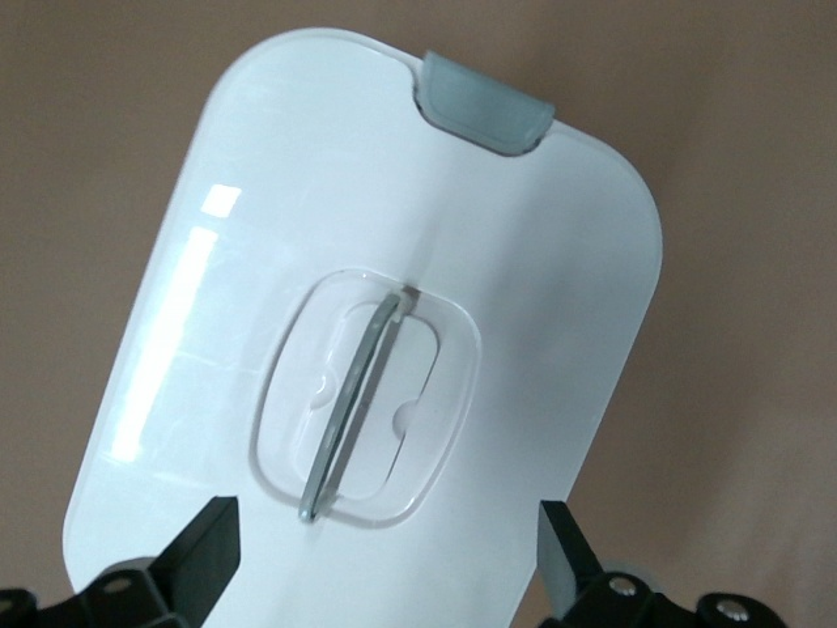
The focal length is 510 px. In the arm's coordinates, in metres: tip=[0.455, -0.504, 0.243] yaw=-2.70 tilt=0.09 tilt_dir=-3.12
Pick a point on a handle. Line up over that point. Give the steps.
Handle: at (345, 404)
Going straight down, the gripper lands at: (386, 417)
Offset right in the picture ≈ -0.020 m
Offset up in the picture ≈ 0.008 m
Picture right, in the arm's axes = (cos(yaw), sin(yaw)) = (cos(-2.70), sin(-2.70)) = (-0.904, -0.427)
Picture up, in the arm's axes = (-sin(yaw), cos(yaw)) = (0.427, -0.904)
Move = offset right × picture right + offset up × picture up = -0.020 × (-0.904, -0.427) + 0.008 × (0.427, -0.904) = (0.021, 0.001) m
Goal = tip + move = (0.455, -0.504) + (0.021, 0.001) = (0.476, -0.503) m
Distance to move = √(0.021² + 0.001²) = 0.021 m
Lined up already (within 0.02 m)? 0.021 ≥ 0.02, so no
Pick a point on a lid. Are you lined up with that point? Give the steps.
Lid: at (523, 287)
Going straight down, the gripper lands at: (386, 417)
Offset right in the picture ≈ 0.073 m
Offset up in the picture ≈ 0.065 m
Picture right, in the arm's axes = (cos(yaw), sin(yaw)) = (cos(-2.70), sin(-2.70)) = (-0.904, -0.427)
Picture up, in the arm's axes = (-sin(yaw), cos(yaw)) = (0.427, -0.904)
Move = offset right × picture right + offset up × picture up = 0.073 × (-0.904, -0.427) + 0.065 × (0.427, -0.904) = (-0.038, -0.090) m
Goal = tip + move = (0.455, -0.504) + (-0.038, -0.090) = (0.417, -0.594) m
Distance to move = √((-0.038)² + (-0.090)²) = 0.098 m
Lined up (within 0.02 m)? 0.098 ≥ 0.02, so no
